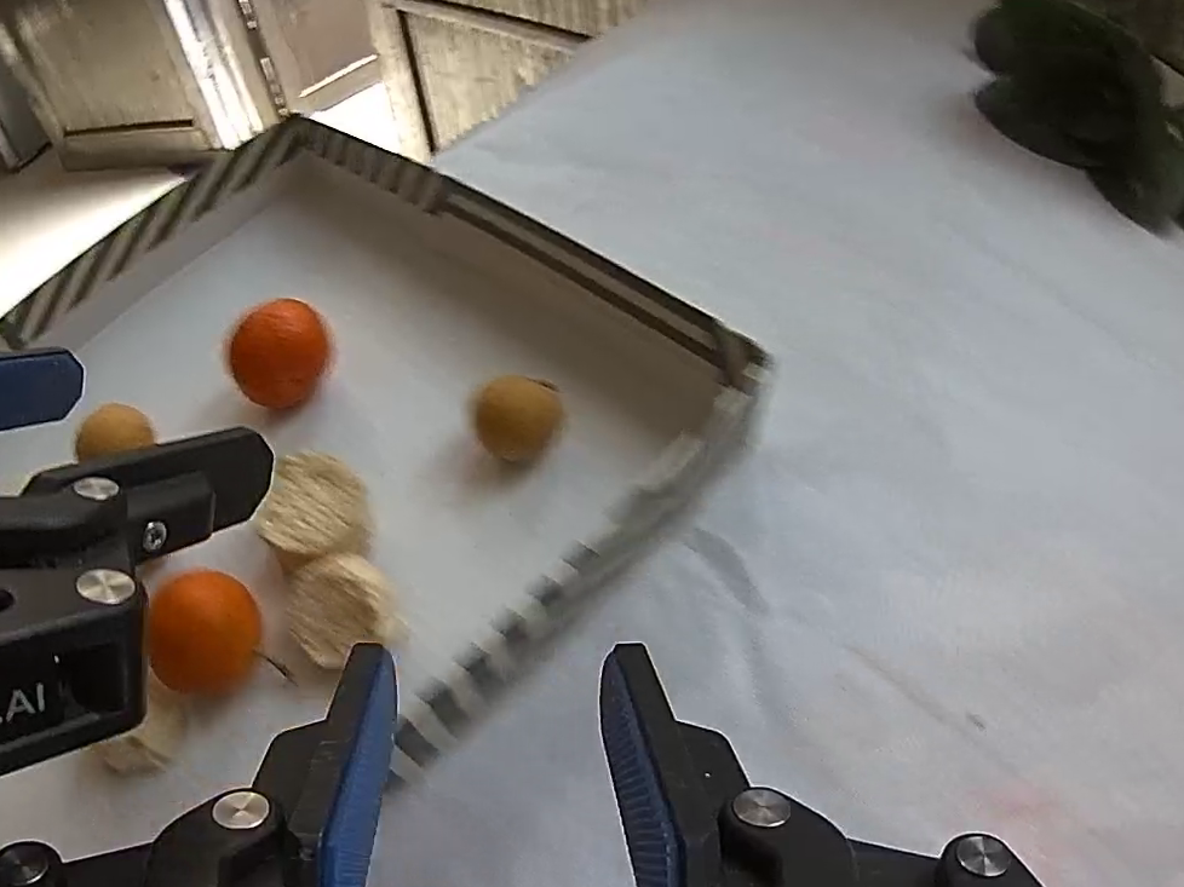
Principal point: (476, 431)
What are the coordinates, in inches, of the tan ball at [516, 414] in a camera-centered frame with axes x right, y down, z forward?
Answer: (0.3, -0.6, 7.6)
